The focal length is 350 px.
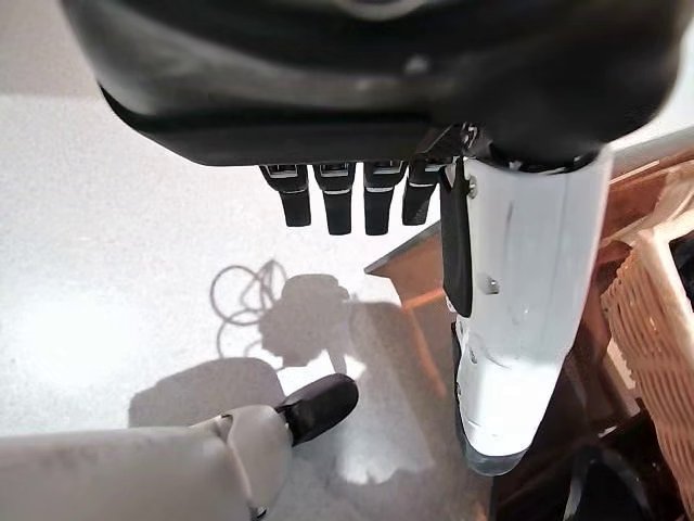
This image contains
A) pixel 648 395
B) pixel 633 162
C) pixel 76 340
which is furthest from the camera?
pixel 76 340

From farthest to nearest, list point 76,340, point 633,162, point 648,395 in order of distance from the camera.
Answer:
point 76,340 > point 633,162 > point 648,395

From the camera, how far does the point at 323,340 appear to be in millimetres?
533

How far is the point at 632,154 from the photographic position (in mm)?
308

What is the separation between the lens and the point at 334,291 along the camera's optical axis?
1.851 feet

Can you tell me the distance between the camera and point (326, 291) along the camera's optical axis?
56.2cm

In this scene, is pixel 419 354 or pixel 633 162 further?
pixel 419 354

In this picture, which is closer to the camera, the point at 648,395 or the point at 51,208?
the point at 648,395

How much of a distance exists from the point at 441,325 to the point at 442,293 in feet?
0.177

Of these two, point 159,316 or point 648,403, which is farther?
point 159,316

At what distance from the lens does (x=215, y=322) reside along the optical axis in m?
0.516

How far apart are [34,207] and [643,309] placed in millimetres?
740

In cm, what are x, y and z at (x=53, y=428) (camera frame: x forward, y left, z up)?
(43.8, 38.1, -21.8)

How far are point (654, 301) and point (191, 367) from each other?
0.511 m

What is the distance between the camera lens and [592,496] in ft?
0.819

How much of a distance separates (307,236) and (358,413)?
0.287 metres

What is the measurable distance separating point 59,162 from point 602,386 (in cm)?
101.6

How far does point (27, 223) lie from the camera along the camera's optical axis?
0.524 metres

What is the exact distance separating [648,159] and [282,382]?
19.39 inches

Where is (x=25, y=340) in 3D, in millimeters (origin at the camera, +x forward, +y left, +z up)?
(468, 445, -115)

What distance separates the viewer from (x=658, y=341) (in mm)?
175

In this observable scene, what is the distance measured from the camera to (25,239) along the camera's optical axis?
0.515 meters

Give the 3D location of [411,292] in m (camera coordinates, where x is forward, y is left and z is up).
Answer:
(0.584, -0.093, -0.063)
